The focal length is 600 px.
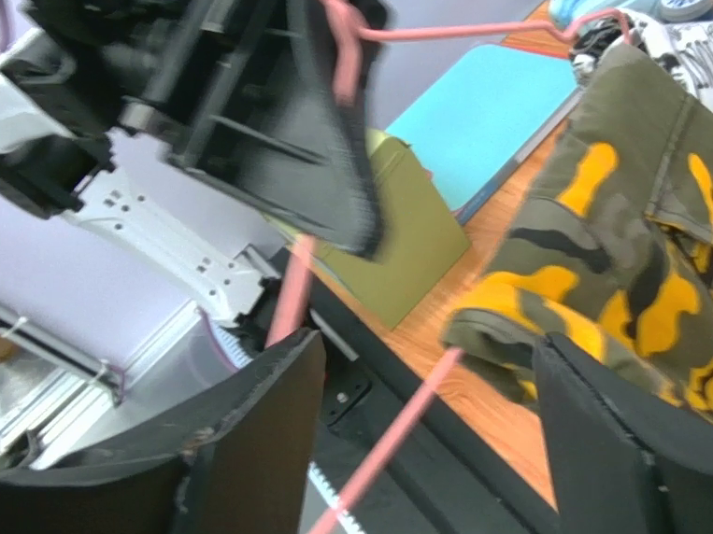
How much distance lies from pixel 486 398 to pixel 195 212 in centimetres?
55.5

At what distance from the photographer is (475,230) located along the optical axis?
76.7 centimetres

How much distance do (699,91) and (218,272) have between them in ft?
1.558

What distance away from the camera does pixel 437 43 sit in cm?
101.9

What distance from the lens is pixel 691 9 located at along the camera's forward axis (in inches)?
27.72

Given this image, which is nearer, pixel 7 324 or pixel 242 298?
pixel 242 298

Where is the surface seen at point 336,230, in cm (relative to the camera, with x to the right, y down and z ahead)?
(-0.6, -1.2, 19.9)

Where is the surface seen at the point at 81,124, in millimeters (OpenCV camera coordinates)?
(-143, -75, 334)

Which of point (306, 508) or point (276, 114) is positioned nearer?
point (276, 114)

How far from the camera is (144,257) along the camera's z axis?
2.034ft

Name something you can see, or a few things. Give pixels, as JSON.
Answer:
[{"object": "pink hanger", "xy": [359, 471]}, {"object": "camouflage trousers", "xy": [679, 268]}]

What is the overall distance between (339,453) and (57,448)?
0.525 meters

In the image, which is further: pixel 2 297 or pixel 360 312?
pixel 2 297

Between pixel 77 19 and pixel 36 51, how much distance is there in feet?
0.207

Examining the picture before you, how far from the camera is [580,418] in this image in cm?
9.5

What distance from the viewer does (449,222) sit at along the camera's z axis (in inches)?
28.30

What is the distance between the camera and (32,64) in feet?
1.062

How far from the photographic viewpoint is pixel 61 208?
1.848 feet
